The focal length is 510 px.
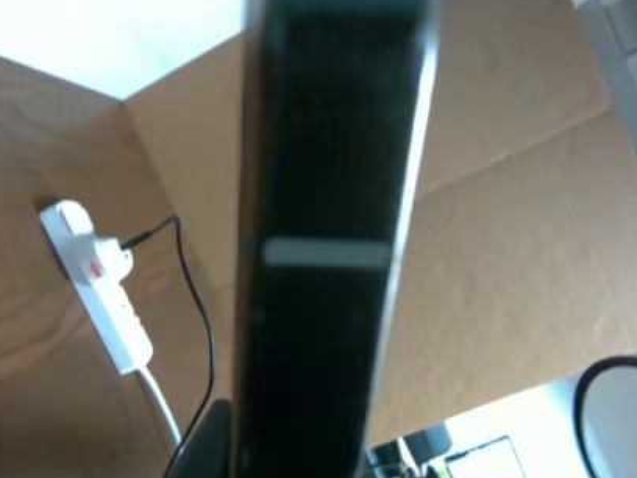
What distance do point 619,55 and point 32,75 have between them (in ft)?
11.280

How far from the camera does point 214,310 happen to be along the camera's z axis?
950 millimetres

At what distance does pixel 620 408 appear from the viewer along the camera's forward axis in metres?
3.399

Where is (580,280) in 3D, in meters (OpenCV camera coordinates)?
(0.461, 0.074, 0.944)

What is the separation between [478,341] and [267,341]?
975 millimetres

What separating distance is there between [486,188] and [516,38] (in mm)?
258

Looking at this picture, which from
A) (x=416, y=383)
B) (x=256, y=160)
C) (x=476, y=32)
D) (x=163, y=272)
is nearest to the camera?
(x=256, y=160)

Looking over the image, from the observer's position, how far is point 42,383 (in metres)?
0.434

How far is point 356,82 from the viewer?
43mm

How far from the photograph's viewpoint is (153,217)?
34.72 inches

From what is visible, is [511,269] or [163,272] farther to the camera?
[511,269]

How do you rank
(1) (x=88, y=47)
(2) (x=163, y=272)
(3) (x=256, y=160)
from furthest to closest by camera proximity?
(2) (x=163, y=272), (1) (x=88, y=47), (3) (x=256, y=160)

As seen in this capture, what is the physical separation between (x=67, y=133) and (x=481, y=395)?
0.843m

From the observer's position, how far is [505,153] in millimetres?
929

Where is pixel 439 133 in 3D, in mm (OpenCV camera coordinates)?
(212, -187, 931)

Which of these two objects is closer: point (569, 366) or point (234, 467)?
point (234, 467)

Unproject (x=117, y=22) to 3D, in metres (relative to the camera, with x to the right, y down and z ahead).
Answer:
(-0.280, -0.301, 0.685)

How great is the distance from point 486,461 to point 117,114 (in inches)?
106.83

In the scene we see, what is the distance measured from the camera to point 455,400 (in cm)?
98.0

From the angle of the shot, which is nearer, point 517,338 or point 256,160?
point 256,160

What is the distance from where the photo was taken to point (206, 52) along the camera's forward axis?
95.5cm

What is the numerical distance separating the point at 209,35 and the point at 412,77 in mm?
938

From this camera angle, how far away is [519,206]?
3.076ft
